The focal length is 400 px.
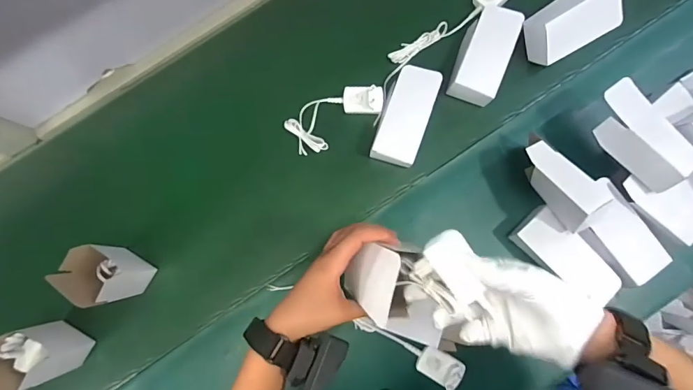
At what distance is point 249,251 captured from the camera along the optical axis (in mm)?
789

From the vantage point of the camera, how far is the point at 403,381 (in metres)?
0.574

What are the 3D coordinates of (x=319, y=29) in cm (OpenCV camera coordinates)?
(-5.4, -33.1, 80.3)

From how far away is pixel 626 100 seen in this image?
1.763 feet

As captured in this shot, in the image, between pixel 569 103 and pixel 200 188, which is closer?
pixel 569 103

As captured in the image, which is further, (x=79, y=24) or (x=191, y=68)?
(x=191, y=68)

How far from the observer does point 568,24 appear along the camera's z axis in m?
0.584

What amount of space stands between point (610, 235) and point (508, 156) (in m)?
0.174

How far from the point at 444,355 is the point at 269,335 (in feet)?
0.974

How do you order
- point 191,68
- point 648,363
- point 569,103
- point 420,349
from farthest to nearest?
point 191,68 → point 569,103 → point 420,349 → point 648,363

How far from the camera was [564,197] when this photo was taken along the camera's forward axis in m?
0.509

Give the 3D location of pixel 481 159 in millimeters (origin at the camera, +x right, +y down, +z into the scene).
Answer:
(210, -55, 625)

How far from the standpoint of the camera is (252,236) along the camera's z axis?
79.1cm

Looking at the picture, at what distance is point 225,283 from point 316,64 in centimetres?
47.0

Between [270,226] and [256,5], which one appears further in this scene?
[270,226]

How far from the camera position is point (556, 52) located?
0.600 meters

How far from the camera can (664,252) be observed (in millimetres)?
553

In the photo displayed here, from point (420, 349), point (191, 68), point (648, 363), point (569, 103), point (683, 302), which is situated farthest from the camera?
point (683, 302)

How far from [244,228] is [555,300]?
1.945ft

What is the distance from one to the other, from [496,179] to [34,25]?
690 mm

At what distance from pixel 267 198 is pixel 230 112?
0.183 metres

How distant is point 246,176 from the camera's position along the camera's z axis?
792mm

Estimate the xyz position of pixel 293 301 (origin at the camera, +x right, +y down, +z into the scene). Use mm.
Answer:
(-51, 102, 387)
